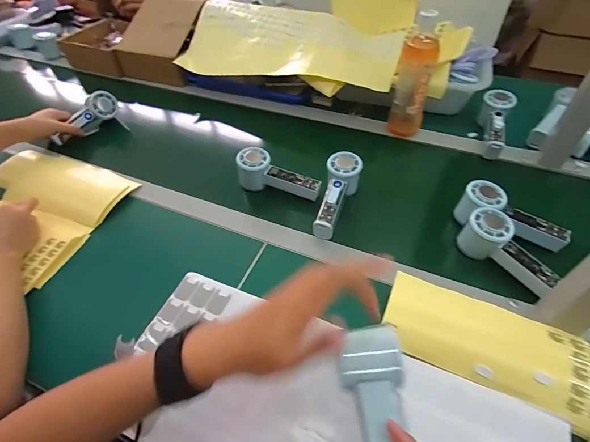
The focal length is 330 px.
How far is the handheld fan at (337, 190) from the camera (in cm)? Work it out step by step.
Edge pixels: (348, 151), (324, 239)
Physical size ~ 15.3 cm
Apparent size = sqrt((348 - 324)**2 + (239 - 151)**2) = 91 px
Distance = focal length * physical size / apparent size = 330 * 15.3 / 91 = 55.5 cm
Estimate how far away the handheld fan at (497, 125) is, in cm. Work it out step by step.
Edge pixels: (502, 89), (483, 158)
Physical size ~ 13.9 cm
Apparent size = sqrt((502 - 483)**2 + (158 - 89)**2) = 72 px
Distance = focal length * physical size / apparent size = 330 * 13.9 / 72 = 63.7 cm
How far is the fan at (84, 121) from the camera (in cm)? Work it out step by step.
Edge pixels: (111, 93), (60, 145)
Physical size ~ 16.1 cm
Apparent size = sqrt((111 - 60)**2 + (145 - 93)**2) = 73 px
Distance = focal length * physical size / apparent size = 330 * 16.1 / 73 = 72.8 cm
